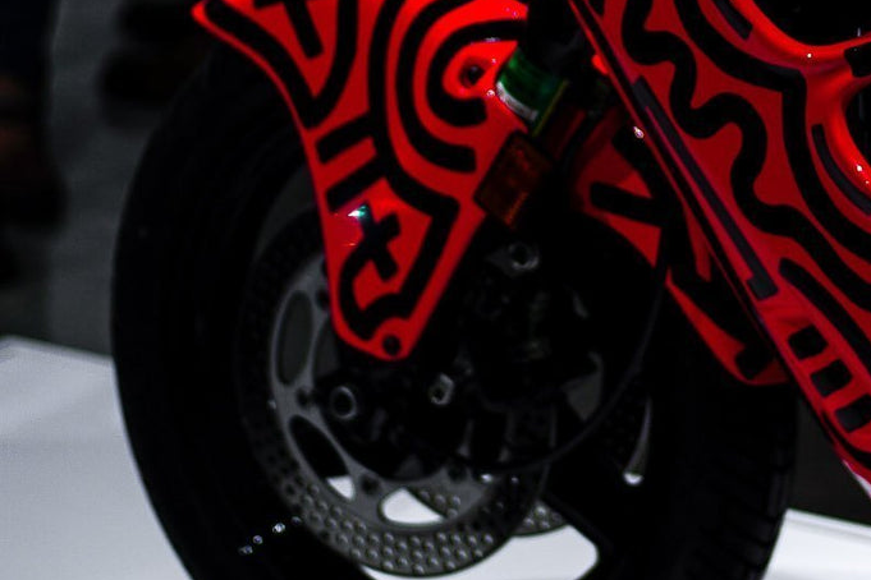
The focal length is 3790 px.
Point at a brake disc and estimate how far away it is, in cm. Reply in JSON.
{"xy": [331, 455], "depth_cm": 314.6}
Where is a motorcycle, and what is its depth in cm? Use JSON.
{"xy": [733, 7], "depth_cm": 271.9}
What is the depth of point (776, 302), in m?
2.746
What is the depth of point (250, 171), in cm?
314.9
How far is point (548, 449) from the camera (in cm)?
301.3
